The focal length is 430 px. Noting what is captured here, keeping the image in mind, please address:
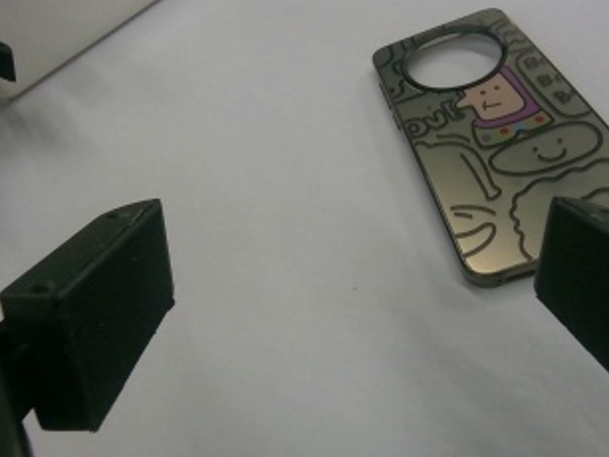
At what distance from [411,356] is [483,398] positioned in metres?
0.03

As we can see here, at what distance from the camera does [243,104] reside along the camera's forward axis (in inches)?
11.32

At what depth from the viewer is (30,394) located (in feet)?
0.22

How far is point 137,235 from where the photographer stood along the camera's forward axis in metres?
0.09

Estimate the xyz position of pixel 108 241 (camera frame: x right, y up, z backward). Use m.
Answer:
(-0.036, -0.002, -0.080)

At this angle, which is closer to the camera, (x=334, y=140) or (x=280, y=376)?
(x=280, y=376)

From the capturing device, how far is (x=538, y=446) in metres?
0.13

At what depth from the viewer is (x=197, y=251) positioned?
8.90 inches

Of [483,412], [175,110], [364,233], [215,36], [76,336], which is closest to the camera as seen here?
[76,336]

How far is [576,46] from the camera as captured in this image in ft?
0.72

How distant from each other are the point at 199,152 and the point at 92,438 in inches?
6.49

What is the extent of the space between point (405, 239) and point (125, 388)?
14.0cm

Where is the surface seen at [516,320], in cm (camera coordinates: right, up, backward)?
(7.7, -3.4, -15.3)

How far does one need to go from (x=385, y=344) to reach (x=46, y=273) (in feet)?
0.41

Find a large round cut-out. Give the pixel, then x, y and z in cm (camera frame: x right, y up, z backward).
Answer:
(455, 60), at (8.7, 9.7, -24.5)

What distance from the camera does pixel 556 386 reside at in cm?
13.7

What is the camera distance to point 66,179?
0.31 metres

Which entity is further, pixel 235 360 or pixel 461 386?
pixel 235 360
